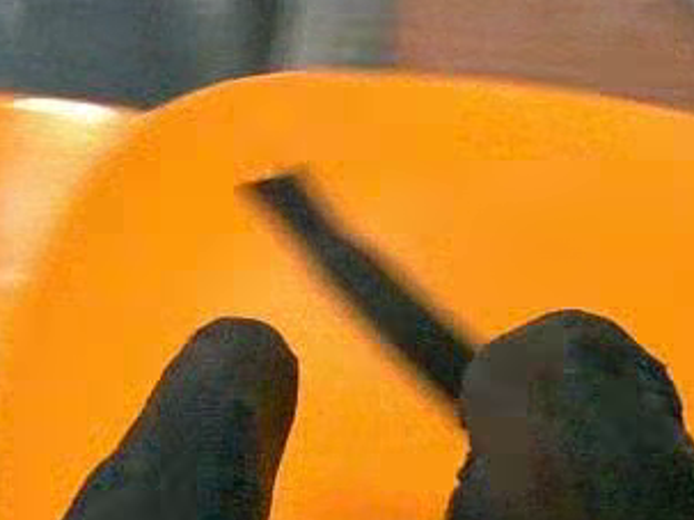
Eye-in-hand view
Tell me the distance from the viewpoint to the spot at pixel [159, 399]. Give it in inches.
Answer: Looks like 3 in.
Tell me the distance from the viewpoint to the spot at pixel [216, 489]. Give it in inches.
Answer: Looks like 3 in.
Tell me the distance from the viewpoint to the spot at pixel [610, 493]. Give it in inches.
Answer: Looks like 3 in.
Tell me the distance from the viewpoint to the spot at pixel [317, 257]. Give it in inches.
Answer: Looks like 8 in.
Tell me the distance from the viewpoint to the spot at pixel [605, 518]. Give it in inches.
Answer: Looks like 3 in.
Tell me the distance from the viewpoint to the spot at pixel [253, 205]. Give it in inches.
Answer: Looks like 9 in.
